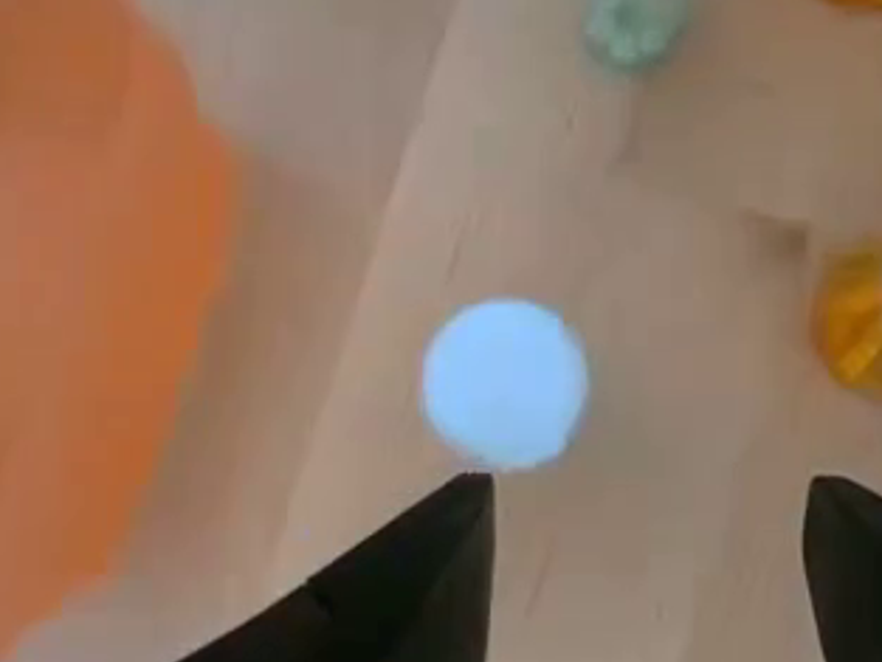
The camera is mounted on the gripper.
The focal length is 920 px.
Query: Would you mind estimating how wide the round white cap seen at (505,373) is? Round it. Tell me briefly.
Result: Around 3 cm, I'd say.
